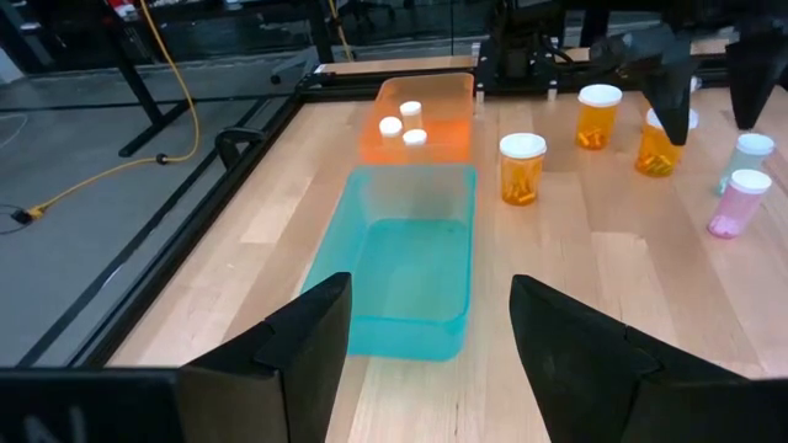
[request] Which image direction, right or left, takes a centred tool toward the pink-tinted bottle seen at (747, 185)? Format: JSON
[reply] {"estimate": "right"}
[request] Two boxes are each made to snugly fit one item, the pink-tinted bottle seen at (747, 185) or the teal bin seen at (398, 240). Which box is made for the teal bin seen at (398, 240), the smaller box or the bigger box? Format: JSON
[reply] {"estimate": "the bigger box"}
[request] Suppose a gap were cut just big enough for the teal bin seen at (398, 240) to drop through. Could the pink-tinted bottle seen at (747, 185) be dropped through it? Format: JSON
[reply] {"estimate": "yes"}
